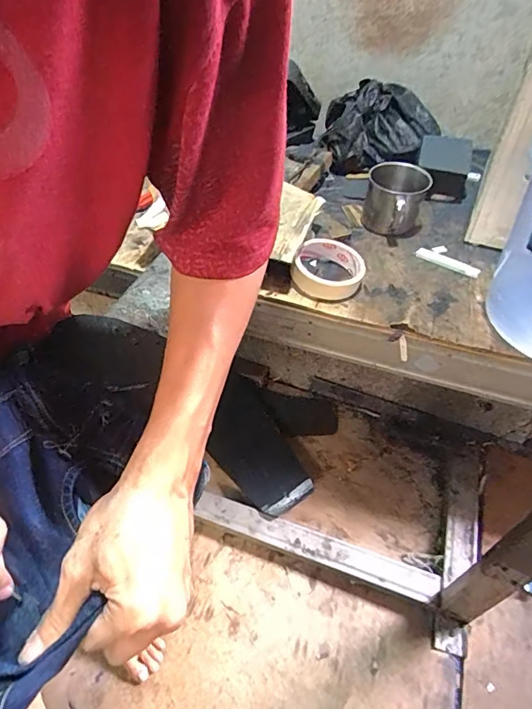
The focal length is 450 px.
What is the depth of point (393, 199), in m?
0.59
